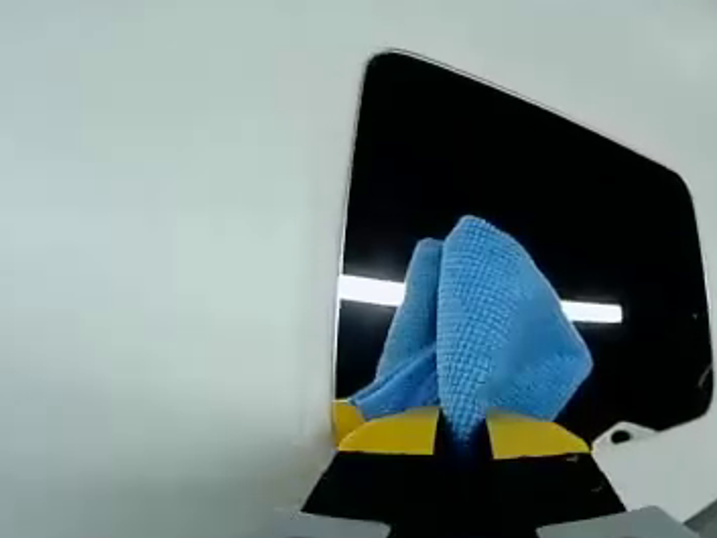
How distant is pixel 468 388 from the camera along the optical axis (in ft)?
0.375

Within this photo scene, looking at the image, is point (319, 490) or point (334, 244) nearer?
point (319, 490)

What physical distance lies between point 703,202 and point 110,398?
358 mm

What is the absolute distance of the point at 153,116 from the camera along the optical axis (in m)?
0.130

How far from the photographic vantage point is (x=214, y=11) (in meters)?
0.144

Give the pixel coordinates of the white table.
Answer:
(92, 102)

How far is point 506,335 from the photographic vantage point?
4.97 inches

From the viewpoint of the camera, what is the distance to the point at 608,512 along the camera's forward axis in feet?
0.203

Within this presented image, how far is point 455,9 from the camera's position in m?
0.187

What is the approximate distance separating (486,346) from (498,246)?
3.5 centimetres

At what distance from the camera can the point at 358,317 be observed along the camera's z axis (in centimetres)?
13.8

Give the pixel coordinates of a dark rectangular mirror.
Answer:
(539, 244)

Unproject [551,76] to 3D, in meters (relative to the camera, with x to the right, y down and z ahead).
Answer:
(0.102, -0.106, 0.201)

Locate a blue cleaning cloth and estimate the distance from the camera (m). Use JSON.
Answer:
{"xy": [478, 325], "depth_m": 0.125}

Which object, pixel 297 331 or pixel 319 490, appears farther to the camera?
pixel 297 331

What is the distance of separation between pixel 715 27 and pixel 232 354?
70.8 cm

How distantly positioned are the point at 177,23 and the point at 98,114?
0.048 m

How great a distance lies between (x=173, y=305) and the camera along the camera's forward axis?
0.123m

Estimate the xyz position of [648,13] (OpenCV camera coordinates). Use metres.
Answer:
(0.263, -0.244, 0.284)
